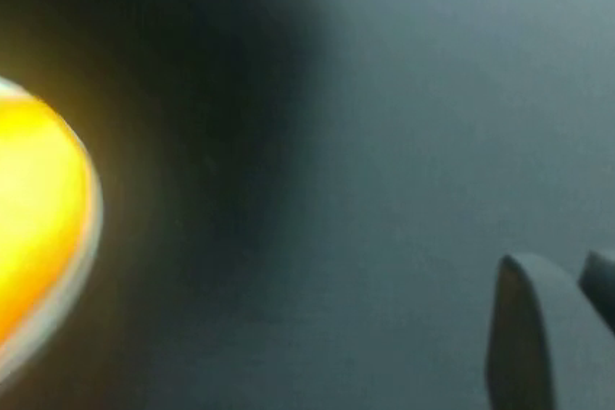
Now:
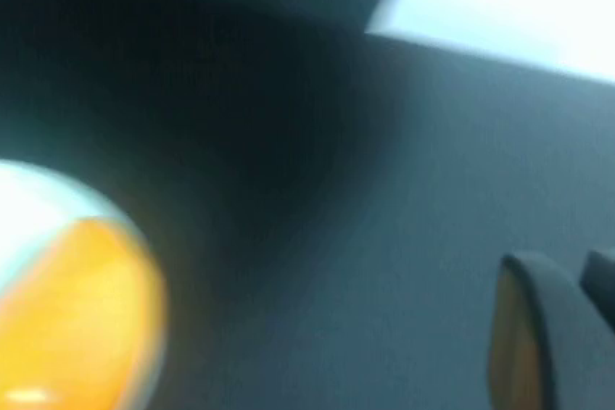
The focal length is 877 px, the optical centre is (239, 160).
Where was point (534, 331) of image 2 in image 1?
on the gripper
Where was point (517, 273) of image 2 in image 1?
on the gripper
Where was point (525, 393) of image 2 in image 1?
on the gripper
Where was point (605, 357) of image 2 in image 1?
on the gripper
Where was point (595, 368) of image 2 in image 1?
on the gripper
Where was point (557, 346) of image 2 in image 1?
on the gripper
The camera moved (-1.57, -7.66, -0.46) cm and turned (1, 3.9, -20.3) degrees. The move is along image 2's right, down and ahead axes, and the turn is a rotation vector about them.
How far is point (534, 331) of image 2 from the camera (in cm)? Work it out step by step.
Match in image 1: it moves with the camera, so can't triangulate
Depth ≈ 10.1 cm
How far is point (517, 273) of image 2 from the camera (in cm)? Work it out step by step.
Match in image 1: it moves with the camera, so can't triangulate
Depth ≈ 11.2 cm
